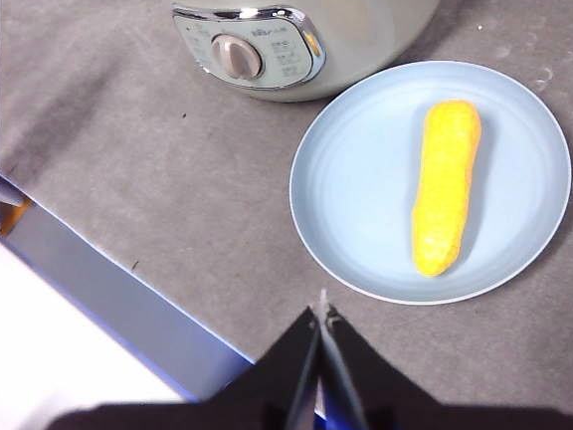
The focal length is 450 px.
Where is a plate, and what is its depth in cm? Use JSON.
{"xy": [333, 182], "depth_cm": 36.3}
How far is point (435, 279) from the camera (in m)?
0.309
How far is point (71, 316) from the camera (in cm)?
40.4
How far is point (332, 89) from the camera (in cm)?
37.3
